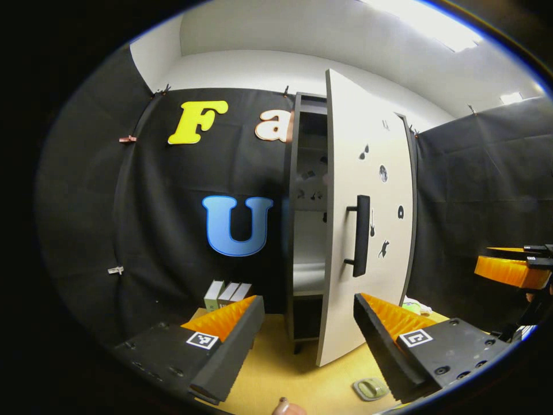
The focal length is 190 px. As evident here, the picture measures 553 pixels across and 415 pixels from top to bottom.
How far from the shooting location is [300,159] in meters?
0.757

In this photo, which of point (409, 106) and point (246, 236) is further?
point (409, 106)

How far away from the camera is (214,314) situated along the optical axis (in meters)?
0.105

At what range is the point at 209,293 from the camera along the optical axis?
0.491 m

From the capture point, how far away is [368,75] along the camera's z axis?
115.2cm

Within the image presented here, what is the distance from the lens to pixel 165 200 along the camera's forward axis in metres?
0.757

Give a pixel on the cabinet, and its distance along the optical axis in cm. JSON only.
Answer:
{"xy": [307, 230], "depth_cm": 72.2}

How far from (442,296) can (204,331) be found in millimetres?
1345

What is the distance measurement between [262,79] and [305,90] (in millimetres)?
300

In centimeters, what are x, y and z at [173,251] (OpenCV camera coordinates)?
(-48.8, 22.3, 73.9)

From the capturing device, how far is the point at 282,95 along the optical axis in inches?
36.79

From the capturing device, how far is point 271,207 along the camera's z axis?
0.854 meters

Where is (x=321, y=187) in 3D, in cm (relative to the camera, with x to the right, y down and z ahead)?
(18.8, -9.8, 75.1)

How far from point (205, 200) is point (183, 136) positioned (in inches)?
16.01

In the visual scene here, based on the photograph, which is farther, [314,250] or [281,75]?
[281,75]

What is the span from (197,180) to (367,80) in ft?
5.502

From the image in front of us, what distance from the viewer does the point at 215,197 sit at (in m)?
0.808

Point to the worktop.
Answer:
[296, 368]
